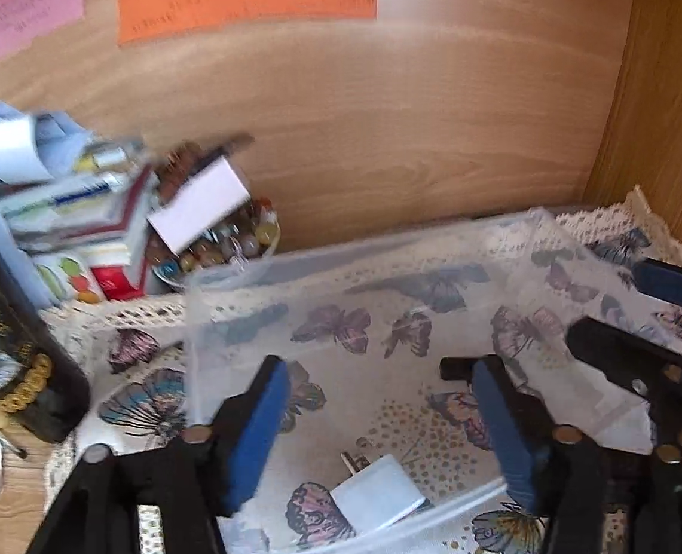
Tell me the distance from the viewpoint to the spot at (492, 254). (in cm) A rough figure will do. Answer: Approximately 32 cm.
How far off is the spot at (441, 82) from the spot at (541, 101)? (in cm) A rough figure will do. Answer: About 13 cm apart.
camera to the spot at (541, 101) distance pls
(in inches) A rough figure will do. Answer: Depth: 12 in.
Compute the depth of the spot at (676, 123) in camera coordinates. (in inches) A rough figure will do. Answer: That's 9 in.
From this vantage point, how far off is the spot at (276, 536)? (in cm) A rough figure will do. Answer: It's roughly 15 cm from the lens.
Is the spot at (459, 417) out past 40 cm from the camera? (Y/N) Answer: N.
